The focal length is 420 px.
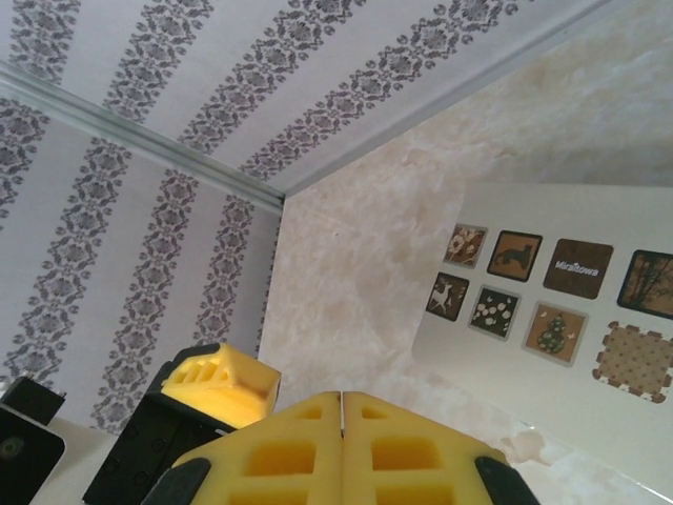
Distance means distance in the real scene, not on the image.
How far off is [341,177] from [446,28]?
11.80 inches

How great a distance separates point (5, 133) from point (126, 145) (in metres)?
0.179

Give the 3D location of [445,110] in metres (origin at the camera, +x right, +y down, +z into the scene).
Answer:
(0.153, -0.205, 0.580)

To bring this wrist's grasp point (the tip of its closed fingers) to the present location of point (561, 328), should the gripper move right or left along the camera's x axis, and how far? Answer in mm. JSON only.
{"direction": "right", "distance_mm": 156}

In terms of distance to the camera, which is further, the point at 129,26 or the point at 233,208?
the point at 233,208

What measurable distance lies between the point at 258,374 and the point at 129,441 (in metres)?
0.078

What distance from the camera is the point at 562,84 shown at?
0.444 metres

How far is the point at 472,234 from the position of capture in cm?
37.1

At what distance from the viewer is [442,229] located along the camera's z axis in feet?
1.695

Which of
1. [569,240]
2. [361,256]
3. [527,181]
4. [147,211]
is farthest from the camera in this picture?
[147,211]

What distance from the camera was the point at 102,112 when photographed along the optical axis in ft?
2.426

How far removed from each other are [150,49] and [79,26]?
0.317ft

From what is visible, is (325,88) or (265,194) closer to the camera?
(325,88)

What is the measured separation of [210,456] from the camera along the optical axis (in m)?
0.065

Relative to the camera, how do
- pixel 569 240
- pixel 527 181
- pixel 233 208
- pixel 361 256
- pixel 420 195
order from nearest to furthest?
pixel 569 240 → pixel 527 181 → pixel 420 195 → pixel 361 256 → pixel 233 208

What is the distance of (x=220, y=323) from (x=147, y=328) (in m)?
0.138

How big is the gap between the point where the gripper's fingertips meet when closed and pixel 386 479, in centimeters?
3.5

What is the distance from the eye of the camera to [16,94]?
676 mm

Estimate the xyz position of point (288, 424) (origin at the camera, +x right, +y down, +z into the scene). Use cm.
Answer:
(-0.9, 3.0, 7.4)

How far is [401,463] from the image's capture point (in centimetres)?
7.3

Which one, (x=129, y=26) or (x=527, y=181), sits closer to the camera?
(x=527, y=181)

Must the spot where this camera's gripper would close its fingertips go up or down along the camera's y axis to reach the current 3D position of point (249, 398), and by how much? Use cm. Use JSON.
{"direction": "down", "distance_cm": 2.4}

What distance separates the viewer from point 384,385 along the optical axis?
0.511m

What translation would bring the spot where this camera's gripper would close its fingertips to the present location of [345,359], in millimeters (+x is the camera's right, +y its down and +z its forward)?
(12, 108, 489)

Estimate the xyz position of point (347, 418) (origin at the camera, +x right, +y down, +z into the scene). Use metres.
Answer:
(0.002, 0.030, 0.077)

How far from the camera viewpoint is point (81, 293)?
2.240ft

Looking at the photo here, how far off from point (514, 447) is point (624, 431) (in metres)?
0.144
